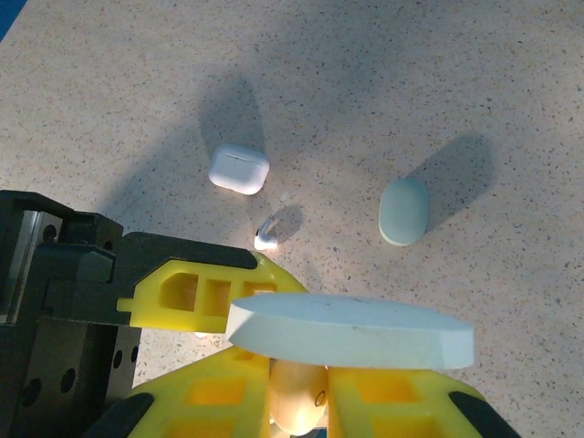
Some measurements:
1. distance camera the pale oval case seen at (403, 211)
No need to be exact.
About 12 inches
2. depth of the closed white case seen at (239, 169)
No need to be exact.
About 14 inches
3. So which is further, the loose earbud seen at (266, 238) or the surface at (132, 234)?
The loose earbud seen at (266, 238)
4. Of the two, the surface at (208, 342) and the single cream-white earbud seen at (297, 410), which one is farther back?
The surface at (208, 342)
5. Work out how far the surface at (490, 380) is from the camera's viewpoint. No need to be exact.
About 11 inches
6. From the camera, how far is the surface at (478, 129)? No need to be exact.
About 13 inches
